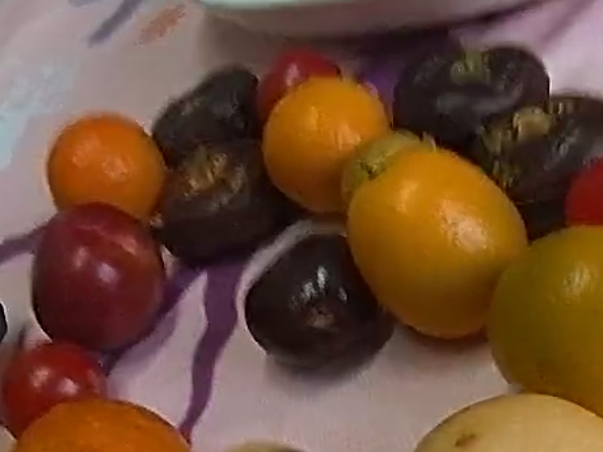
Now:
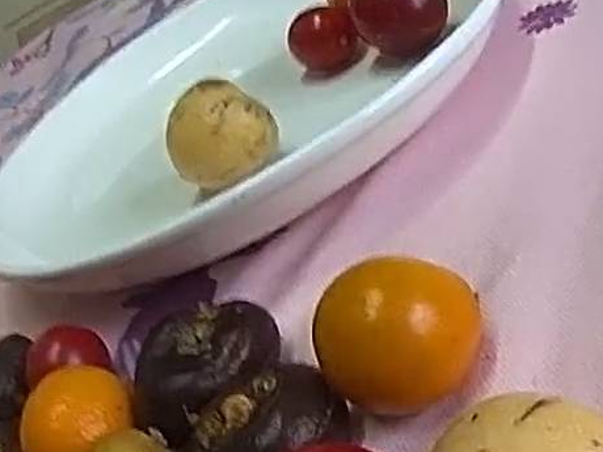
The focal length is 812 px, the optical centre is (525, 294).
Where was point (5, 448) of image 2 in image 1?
[232, 156]
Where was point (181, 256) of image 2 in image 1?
[430, 6]
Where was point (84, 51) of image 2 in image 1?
out of view
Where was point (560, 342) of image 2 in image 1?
out of view
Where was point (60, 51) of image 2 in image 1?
out of view
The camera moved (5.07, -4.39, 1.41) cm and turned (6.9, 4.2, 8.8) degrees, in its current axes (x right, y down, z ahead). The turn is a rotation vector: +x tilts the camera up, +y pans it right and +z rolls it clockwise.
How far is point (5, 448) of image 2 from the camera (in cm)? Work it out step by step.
Same point in image 1: (232, 156)
Lens distortion: too large to triangulate
Depth ≈ 20.2 cm
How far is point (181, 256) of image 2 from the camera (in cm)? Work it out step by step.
Same point in image 1: (430, 6)
Lens distortion: too large to triangulate
Depth ≈ 23.4 cm
